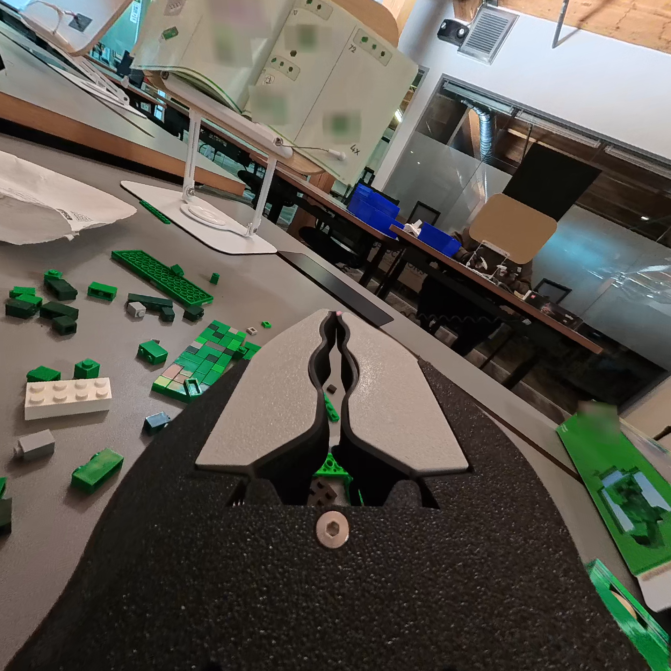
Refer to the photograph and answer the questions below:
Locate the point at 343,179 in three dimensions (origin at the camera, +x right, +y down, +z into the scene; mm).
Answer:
(12, -229, 412)

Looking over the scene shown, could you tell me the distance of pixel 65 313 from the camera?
18.6 centimetres

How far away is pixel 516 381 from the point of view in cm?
177.8

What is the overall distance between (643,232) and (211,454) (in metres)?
4.21

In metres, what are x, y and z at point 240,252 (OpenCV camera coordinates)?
(-0.149, -0.130, 0.441)

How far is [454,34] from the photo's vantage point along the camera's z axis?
303.6cm

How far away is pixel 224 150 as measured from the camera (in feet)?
7.19

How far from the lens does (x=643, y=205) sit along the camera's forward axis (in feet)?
8.99

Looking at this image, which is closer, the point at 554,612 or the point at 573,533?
the point at 554,612

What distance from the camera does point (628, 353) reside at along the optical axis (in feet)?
9.76

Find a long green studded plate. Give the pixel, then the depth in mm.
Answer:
(161, 278), 275 mm

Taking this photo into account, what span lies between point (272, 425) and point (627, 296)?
4.13 m

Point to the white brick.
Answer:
[67,397]

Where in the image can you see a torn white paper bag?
(54,207)

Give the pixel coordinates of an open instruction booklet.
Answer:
(290, 72)

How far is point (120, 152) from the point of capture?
0.50 m

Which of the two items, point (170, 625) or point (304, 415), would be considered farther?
point (304, 415)

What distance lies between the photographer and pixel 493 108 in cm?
320.1

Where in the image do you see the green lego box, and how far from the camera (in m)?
(624,501), 0.304 m

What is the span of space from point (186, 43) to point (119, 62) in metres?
5.29

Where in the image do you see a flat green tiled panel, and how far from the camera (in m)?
[207,359], 0.216 m

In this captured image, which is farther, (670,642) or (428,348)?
(428,348)

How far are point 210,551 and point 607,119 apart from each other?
167.32 inches
